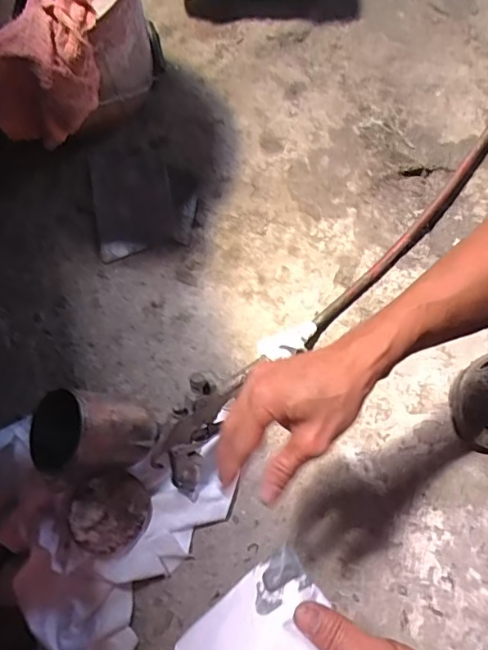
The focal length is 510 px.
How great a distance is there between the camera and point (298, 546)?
0.57 m

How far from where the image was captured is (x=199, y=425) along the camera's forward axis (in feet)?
1.76

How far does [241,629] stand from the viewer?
13.73 inches

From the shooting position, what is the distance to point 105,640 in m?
0.56

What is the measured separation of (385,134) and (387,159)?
0.04 metres

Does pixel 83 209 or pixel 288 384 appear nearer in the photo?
pixel 288 384

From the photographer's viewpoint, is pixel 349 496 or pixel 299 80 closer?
pixel 349 496

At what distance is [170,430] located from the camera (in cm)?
52.3

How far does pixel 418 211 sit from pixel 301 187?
0.528ft

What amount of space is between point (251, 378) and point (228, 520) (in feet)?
0.85

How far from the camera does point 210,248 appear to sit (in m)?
0.67

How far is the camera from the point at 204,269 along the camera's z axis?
2.165 ft

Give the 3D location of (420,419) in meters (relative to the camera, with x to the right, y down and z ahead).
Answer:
(0.206, 0.110, 0.592)

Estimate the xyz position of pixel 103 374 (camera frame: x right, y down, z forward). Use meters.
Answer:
(-0.167, 0.058, 0.629)

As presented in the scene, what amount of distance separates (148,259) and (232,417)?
0.32 meters

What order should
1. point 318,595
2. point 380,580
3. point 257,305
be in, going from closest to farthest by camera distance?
point 318,595
point 380,580
point 257,305

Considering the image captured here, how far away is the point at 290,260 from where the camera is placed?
656 millimetres

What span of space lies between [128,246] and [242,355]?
0.20 m

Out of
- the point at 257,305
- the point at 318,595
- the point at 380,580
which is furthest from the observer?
the point at 257,305

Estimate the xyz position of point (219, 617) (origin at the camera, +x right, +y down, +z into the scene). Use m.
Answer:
(-0.015, 0.197, 0.363)

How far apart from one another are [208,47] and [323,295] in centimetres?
39.2

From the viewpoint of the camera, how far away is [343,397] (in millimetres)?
371

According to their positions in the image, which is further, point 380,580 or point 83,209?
point 83,209
